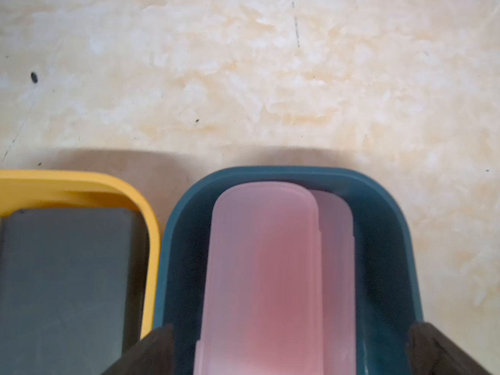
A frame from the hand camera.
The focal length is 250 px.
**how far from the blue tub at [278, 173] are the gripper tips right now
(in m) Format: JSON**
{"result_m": 0.12}

